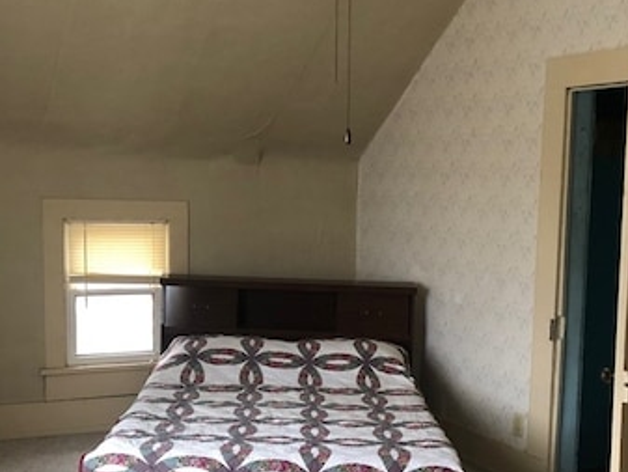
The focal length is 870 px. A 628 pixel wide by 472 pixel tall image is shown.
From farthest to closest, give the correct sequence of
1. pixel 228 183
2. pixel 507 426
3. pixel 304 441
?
pixel 228 183 → pixel 507 426 → pixel 304 441

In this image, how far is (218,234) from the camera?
17.5ft

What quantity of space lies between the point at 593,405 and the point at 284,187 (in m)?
2.24

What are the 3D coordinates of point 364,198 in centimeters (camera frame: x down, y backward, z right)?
(-23, -562, 32)

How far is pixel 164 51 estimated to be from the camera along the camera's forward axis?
451cm

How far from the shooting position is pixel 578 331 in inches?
159

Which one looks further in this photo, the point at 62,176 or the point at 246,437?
the point at 62,176

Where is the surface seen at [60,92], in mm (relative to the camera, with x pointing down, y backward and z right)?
(-739, -4551, -1312)

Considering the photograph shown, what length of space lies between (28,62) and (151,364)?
1876mm

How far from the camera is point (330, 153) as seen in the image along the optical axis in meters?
5.56

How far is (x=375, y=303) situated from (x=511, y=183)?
1077 mm

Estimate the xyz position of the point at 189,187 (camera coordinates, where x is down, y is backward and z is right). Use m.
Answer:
(-0.29, -5.25, -0.75)

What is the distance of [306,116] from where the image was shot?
522cm

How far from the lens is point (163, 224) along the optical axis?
5.22 metres

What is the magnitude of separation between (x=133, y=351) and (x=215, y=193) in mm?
1079

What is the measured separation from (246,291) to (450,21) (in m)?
1.88

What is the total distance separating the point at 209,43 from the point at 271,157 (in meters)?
1.09

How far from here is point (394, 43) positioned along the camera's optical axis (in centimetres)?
482

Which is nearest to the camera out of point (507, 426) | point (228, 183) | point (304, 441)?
point (304, 441)

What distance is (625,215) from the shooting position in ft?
9.32

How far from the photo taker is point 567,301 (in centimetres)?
400

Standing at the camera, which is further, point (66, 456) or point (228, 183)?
point (228, 183)

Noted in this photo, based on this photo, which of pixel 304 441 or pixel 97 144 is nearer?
pixel 304 441
